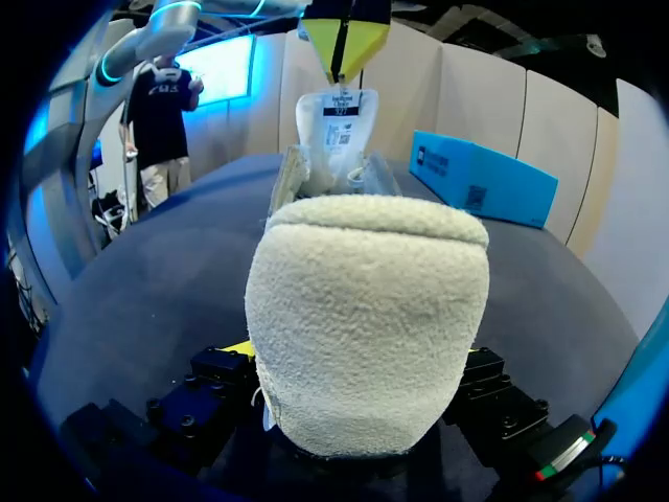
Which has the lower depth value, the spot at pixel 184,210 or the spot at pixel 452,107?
the spot at pixel 184,210
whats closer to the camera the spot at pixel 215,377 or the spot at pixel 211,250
It looks like the spot at pixel 215,377 is nearer.
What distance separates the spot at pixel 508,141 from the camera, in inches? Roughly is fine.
53 in from the camera.
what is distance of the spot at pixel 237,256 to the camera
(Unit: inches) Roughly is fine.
Roughly 9 in.
